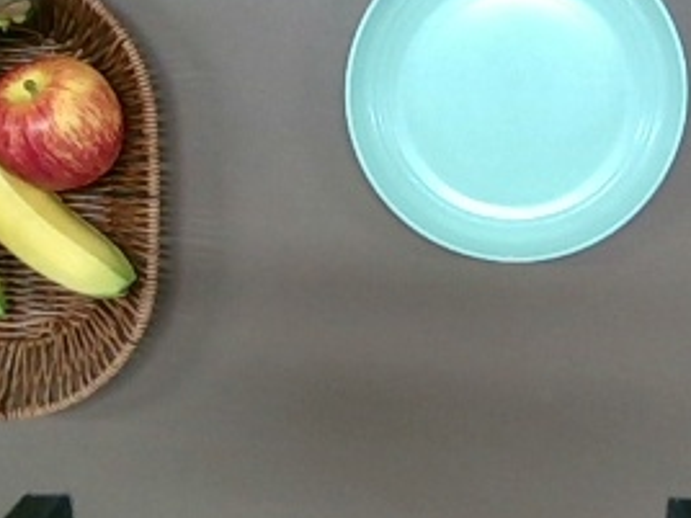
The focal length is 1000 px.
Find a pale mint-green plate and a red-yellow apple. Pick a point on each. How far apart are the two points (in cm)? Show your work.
Pale mint-green plate: pixel (519, 94), depth ~ 59.9 cm
Red-yellow apple: pixel (47, 124), depth ~ 54.9 cm
Gap across the image ~ 26.4 cm
Depth gap = 59.9 - 54.9 = 5.0 cm
Straight-line distance = sqrt(gap across the image**2 + depth gap**2) = sqrt(26.4**2 + 5.0**2) = 26.9 cm
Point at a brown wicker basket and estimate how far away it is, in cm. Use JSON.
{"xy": [19, 349], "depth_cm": 62.8}
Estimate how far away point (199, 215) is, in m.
0.621
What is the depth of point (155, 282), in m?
0.602
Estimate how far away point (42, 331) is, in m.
0.627
